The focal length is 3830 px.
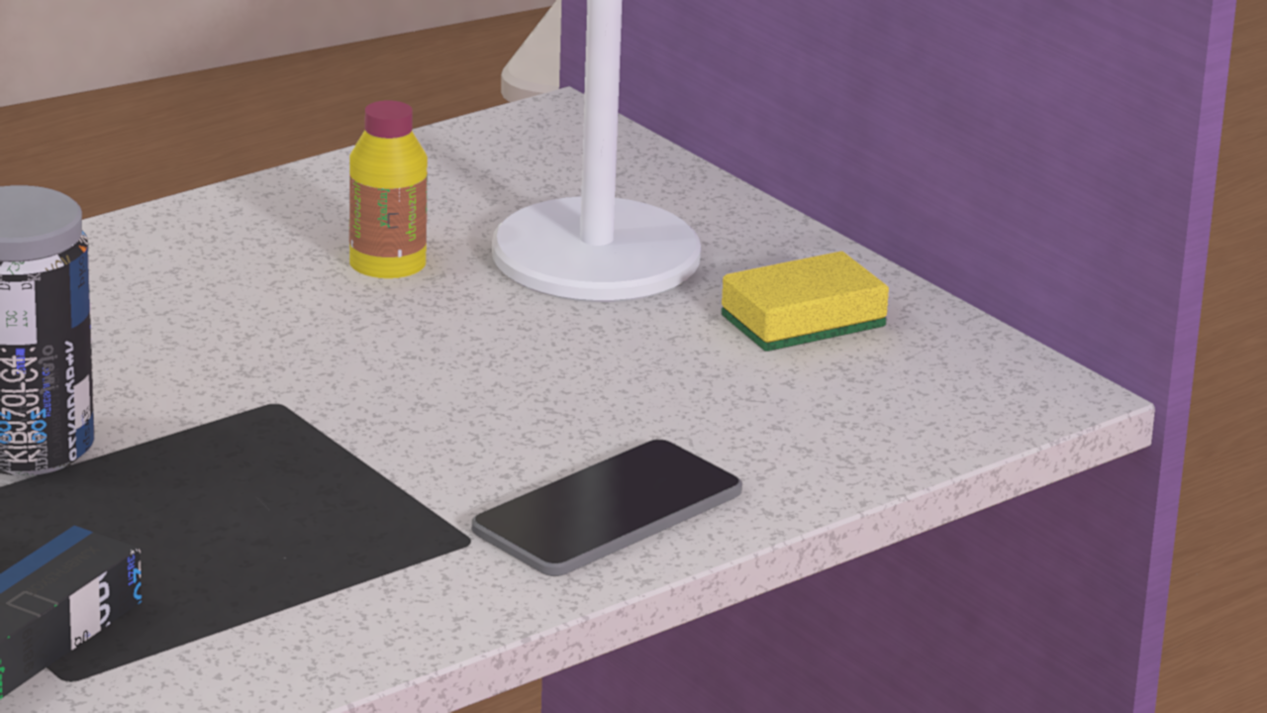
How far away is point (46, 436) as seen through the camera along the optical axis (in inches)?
86.10

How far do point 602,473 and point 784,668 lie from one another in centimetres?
53.7

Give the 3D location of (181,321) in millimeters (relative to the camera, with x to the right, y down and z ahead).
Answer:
(-281, -22, 2384)

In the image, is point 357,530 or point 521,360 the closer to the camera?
point 357,530

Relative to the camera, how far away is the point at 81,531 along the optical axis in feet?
6.817

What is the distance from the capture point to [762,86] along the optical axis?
100.64 inches

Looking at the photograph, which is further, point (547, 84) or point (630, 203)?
point (547, 84)

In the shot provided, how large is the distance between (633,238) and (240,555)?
45.4 cm

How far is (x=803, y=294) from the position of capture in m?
2.383

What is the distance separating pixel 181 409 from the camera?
7.483ft

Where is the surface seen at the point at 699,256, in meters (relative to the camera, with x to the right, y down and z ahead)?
(0.042, -0.064, 2.472)

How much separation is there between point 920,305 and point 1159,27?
0.284m

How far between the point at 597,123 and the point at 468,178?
0.599 feet

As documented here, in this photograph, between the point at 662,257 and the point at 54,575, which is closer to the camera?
the point at 54,575

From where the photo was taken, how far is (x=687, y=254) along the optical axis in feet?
8.082

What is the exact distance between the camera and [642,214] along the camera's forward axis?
8.249 feet

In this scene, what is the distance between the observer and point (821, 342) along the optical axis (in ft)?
7.840
